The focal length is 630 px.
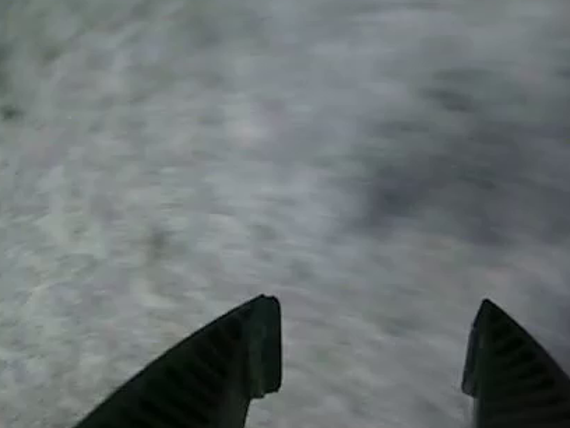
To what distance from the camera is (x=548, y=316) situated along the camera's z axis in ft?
0.52

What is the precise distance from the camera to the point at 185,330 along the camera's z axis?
17.0 centimetres

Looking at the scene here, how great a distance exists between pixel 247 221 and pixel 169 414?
0.07 m

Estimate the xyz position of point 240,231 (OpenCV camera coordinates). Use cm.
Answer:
(-1.1, 0.4, 15.5)

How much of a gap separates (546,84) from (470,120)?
0.02 metres

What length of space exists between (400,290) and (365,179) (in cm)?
3.2

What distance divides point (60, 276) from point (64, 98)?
48 millimetres

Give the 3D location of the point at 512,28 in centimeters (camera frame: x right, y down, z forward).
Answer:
(4.7, -3.8, 12.8)

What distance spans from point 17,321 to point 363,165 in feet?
0.34

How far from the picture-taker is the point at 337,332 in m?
0.17

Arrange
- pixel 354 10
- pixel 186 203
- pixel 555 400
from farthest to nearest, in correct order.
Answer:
1. pixel 186 203
2. pixel 354 10
3. pixel 555 400

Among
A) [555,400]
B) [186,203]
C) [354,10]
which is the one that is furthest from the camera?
[186,203]

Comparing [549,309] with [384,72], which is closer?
[384,72]

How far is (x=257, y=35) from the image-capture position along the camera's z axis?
0.438ft

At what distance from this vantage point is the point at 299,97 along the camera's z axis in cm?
13.8

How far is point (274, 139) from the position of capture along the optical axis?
0.470 feet

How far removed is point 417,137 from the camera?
0.458 feet

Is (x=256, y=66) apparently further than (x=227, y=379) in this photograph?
Yes

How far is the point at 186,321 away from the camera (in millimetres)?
169

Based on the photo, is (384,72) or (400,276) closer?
(384,72)

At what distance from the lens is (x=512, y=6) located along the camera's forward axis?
12.6 centimetres

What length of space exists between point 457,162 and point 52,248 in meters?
0.10

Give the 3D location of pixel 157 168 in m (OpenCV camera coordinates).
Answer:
(-0.030, -0.011, 0.149)
